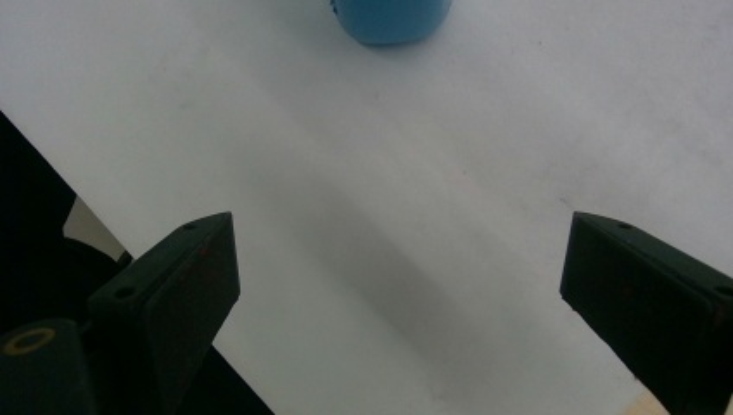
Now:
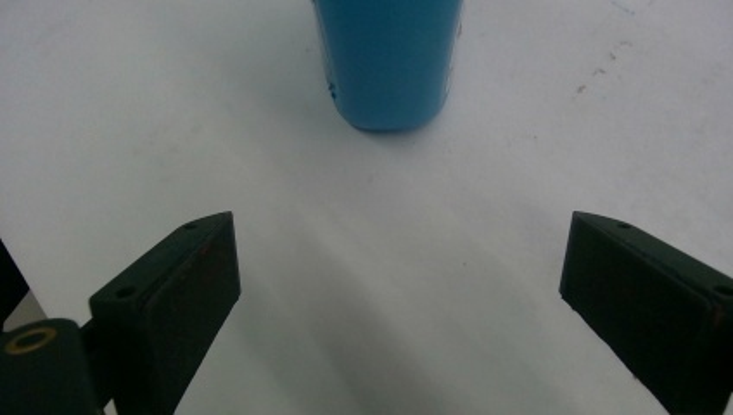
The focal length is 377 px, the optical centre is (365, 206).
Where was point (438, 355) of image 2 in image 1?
[440, 251]
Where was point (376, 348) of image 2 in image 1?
[387, 247]
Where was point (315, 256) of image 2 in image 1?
[330, 172]
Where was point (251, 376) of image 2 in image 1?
[285, 273]
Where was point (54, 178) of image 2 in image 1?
[81, 110]
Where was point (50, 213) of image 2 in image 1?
[87, 143]
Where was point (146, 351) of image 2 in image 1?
on the gripper
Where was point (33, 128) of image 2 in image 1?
[48, 60]
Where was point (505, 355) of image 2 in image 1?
[498, 249]
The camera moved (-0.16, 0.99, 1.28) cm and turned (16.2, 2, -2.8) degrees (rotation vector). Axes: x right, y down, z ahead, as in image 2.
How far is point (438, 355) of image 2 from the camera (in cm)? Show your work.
In image 1: (440, 251)
Lens distortion: small
Corrected for the turn = (440, 251) rotated by (-16.2, -2, 2.8) degrees = (427, 369)
Parallax in y = 369 - 355 = 14 px
Pixels from centre = 369 - 206 = 163 px
Depth = (focal length * move down - pixels from centre * move ahead) / parallax = (377 * 0.99 - 163 * 1.28) / 14 = (373.23 - 208.64) / 14 = 164.59 / 14 = 11.8 cm
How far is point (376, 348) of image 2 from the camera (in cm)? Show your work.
In image 1: (387, 247)
Lens distortion: small
Corrected for the turn = (387, 247) rotated by (-16.2, -2, 2.8) degrees = (370, 362)
Parallax in y = 362 - 348 = 14 px
Pixels from centre = 362 - 206 = 156 px
Depth = (focal length * move down - pixels from centre * move ahead) / parallax = (377 * 0.99 - 156 * 1.28) / 14 = (373.23 - 199.68) / 14 = 173.55 / 14 = 12.4 cm
